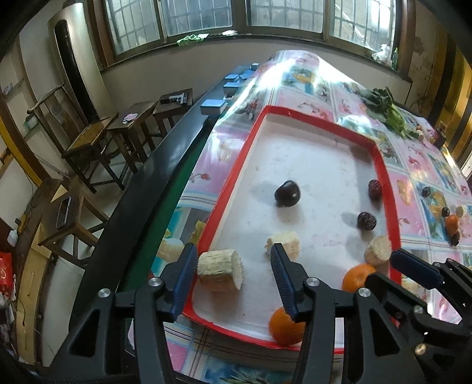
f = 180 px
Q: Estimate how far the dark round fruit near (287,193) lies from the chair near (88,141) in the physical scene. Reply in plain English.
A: Approximately 1331 mm.
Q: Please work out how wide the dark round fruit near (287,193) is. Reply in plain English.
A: roughly 29 mm
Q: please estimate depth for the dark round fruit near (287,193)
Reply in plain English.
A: Somewhere near 183 mm.
